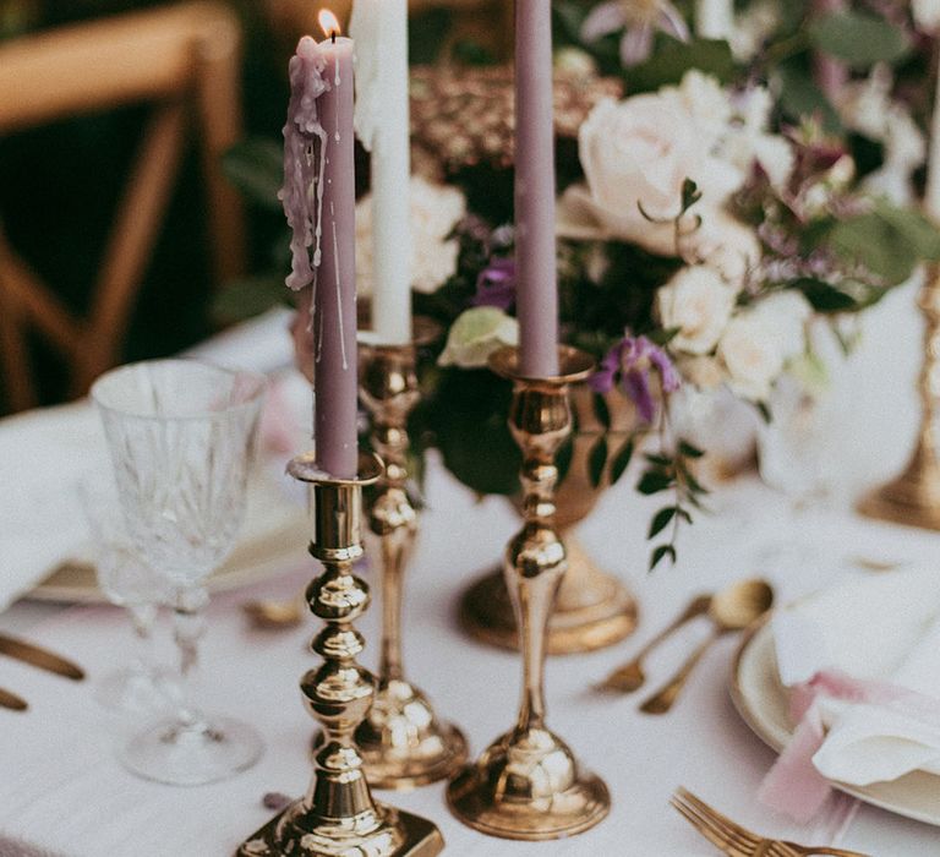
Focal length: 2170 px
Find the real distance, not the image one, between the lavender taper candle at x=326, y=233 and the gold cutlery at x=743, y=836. Just about 34.2 cm.
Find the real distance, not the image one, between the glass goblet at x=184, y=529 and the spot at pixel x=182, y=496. Just about 2.0 cm.
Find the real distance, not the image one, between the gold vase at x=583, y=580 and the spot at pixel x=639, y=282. Just about 18.1 cm.
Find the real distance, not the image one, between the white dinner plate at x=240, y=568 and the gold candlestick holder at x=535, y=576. Just about 29.9 cm.
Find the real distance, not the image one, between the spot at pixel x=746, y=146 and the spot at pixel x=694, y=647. Just about 27.9 cm.
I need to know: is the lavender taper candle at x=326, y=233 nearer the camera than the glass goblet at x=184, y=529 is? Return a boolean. true
